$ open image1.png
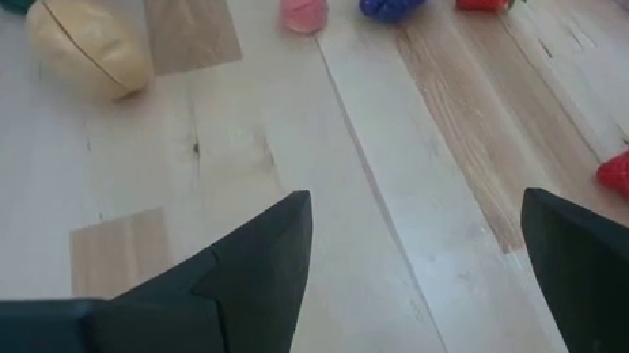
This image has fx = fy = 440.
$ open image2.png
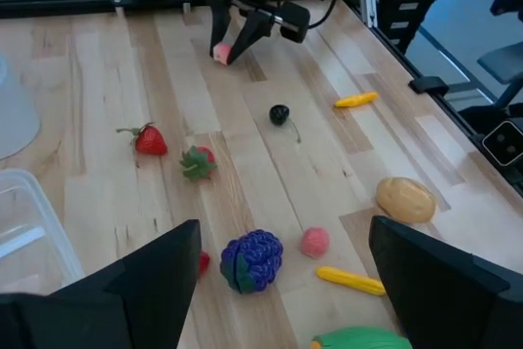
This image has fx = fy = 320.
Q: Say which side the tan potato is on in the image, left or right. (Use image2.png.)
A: right
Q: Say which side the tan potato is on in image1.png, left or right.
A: left
